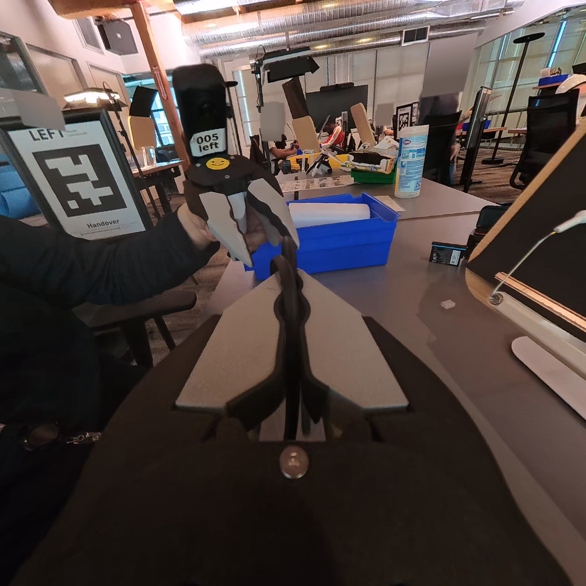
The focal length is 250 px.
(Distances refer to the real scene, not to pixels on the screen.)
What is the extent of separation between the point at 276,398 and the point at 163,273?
15.94 inches

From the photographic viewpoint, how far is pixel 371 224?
1.436 ft

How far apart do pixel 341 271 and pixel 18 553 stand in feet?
1.789

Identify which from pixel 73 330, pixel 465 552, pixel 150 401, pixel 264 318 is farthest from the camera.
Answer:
pixel 73 330

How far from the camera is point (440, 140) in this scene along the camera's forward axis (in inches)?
71.15

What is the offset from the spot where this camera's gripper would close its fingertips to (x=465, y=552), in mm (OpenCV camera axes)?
(28, 56, -113)

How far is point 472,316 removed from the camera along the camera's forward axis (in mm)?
348

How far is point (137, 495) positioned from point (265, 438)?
22.1 cm

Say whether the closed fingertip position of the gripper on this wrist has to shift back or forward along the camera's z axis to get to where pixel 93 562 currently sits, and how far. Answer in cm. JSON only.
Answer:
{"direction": "back", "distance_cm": 11.5}

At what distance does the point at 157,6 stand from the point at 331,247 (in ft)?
20.743

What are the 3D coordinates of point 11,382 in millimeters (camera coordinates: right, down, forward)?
(-329, 104, 287)

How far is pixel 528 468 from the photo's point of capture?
19.7 centimetres

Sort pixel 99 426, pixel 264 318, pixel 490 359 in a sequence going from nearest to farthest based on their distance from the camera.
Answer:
pixel 264 318
pixel 490 359
pixel 99 426

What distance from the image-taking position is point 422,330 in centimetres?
33.7

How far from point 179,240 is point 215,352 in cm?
34.5

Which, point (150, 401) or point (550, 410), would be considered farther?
point (550, 410)

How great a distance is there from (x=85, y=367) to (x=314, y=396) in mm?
420

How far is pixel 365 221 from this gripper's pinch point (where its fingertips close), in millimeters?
328

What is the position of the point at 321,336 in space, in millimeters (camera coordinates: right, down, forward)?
(10, 15, 86)

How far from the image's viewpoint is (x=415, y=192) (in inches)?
33.86

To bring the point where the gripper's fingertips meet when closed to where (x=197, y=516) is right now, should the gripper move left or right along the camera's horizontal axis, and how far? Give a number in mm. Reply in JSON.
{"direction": "left", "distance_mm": 16}

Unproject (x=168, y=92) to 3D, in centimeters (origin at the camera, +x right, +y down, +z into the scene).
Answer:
(-214.2, -344.4, 421.4)

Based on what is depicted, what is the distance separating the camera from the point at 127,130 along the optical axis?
163.57 inches

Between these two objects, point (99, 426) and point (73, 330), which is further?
point (73, 330)

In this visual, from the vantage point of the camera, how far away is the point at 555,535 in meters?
0.165

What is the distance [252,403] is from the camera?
6.7 centimetres
